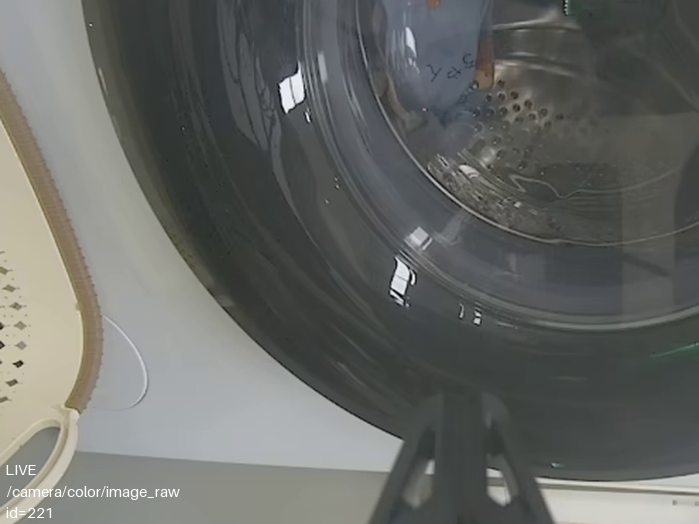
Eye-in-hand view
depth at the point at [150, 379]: 52.8 centimetres.
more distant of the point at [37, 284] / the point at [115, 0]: The point at [37, 284].
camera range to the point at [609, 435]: 37.0 centimetres.
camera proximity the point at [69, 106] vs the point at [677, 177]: The point at [677, 177].
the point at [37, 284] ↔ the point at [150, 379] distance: 10.6 centimetres.
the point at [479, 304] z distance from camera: 39.1 centimetres.
